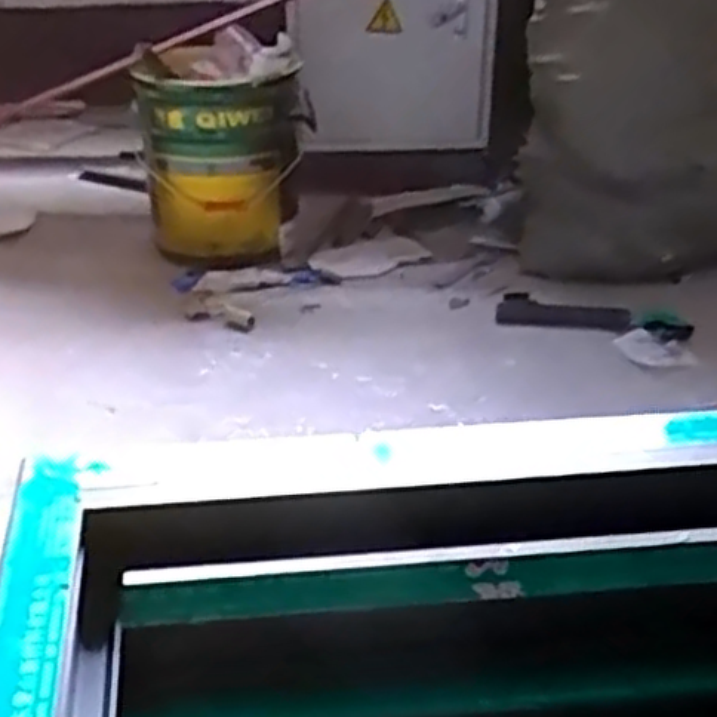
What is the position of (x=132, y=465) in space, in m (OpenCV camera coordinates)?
(-0.299, 0.142, 1.319)

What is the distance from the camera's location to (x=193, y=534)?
66.6 cm

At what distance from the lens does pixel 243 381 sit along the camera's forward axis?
1.520m

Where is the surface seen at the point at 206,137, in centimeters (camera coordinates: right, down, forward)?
(-26.4, -37.7, 178.2)

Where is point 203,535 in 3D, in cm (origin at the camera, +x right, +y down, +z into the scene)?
(-10.4, 11.9, 66.9)

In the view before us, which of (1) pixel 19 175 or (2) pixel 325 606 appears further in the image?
(1) pixel 19 175

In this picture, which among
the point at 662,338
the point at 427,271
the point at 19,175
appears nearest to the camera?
the point at 662,338

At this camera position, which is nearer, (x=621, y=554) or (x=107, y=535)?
(x=107, y=535)

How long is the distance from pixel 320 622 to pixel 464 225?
152.1 cm

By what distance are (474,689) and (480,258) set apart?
133.1 cm

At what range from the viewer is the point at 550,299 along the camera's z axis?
171.2 cm

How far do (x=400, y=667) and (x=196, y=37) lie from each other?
4.999ft

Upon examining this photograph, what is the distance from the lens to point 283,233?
1902 mm

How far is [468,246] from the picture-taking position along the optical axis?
204.5 centimetres

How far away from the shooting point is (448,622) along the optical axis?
26.84 inches

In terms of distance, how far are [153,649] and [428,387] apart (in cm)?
88.1

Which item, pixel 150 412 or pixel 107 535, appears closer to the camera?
pixel 107 535

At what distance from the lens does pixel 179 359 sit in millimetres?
1562

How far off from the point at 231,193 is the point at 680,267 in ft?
2.553

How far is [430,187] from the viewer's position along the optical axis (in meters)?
2.158

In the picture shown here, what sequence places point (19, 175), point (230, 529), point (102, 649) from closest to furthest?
point (102, 649)
point (230, 529)
point (19, 175)

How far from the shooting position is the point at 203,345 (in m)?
1.593

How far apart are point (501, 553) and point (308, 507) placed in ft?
0.481
